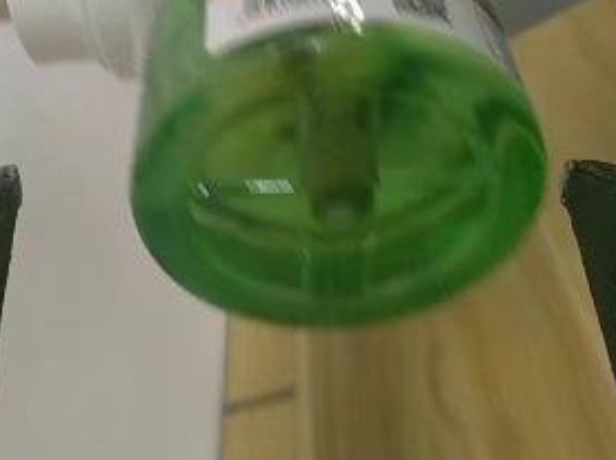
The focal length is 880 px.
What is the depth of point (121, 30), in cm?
12.9
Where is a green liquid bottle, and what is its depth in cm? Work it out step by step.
Position in the image: (339, 158)
Endpoints: (133, 174), (510, 61)
Size in the image = sqrt((510 - 133)**2 + (174 - 61)**2) = 394 px
Actual size ~ 4.2 cm
Depth = focal length * actual size / size in the image = 880 * 4.2 / 394 = 9.4 cm
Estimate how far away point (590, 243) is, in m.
0.098
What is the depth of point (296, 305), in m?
0.107
